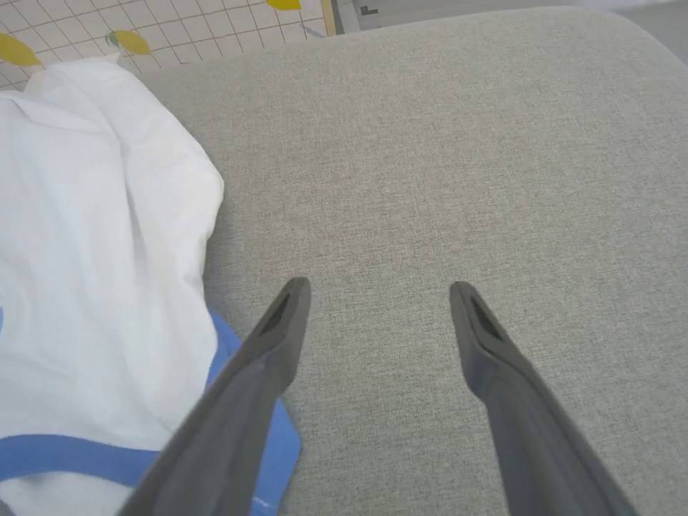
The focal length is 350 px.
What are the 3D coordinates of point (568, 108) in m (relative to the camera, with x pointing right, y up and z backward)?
(0.172, 0.114, -0.257)

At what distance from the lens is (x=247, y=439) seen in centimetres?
6.6

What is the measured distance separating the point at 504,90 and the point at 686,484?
0.270m

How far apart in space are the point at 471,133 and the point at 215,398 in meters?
0.246

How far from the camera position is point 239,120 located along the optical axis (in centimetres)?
28.6

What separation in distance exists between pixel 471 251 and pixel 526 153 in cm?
9.2

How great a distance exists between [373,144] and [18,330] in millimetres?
241

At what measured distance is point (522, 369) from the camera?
0.073 metres

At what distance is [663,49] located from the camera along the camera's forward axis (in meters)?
0.290

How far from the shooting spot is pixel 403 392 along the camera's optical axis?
0.585 feet

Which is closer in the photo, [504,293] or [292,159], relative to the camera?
[504,293]

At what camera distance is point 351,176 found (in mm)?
242

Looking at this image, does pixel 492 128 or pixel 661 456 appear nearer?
pixel 661 456

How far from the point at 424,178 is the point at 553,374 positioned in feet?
0.457

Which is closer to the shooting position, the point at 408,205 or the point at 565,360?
the point at 565,360

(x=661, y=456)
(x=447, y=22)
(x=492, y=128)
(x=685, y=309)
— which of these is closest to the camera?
(x=661, y=456)

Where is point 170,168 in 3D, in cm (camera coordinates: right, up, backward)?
(-11.4, 5.9, -24.1)

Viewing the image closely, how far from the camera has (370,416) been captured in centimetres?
17.5

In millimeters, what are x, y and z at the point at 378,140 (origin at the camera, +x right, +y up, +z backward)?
(26, 85, -256)

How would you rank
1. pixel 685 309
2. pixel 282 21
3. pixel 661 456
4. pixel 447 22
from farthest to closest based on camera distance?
1. pixel 282 21
2. pixel 447 22
3. pixel 685 309
4. pixel 661 456

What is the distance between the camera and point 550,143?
24.1cm

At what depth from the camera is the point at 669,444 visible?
0.506 ft

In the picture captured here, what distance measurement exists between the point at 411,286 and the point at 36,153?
0.843 feet
